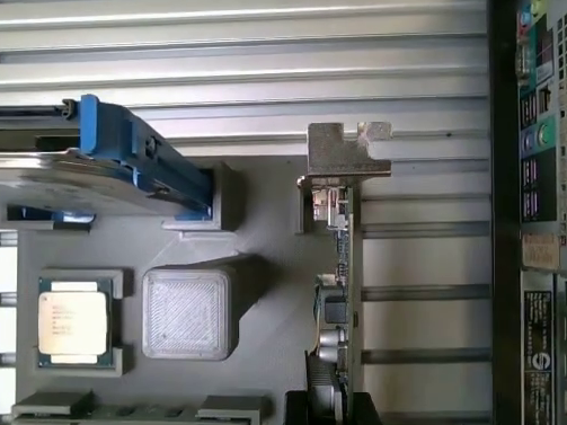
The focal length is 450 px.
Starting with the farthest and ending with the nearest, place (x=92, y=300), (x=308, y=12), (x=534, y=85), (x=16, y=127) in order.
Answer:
(x=308, y=12) > (x=92, y=300) > (x=534, y=85) > (x=16, y=127)

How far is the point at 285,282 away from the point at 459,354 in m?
0.117

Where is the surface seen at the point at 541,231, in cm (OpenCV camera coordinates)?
(13.7, 1.0, 23.0)

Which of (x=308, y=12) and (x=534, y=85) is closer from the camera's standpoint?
(x=534, y=85)

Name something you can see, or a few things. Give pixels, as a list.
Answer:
- gpu [339, 257]

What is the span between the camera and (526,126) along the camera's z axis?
0.813ft

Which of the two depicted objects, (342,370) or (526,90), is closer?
(342,370)

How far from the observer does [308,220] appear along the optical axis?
245 mm

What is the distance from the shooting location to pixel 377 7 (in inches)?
11.31

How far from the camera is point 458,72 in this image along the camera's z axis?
281mm

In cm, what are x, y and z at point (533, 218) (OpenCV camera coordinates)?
(13.7, 0.3, 23.9)

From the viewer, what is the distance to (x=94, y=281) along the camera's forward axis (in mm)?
269

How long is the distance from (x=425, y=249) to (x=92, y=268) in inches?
8.23

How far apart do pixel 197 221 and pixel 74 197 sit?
6.5 centimetres

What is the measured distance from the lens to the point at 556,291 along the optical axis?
248 mm

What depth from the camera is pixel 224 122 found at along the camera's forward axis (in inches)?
11.40

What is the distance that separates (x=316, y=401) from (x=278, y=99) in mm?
208

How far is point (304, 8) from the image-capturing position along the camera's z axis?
0.291 meters
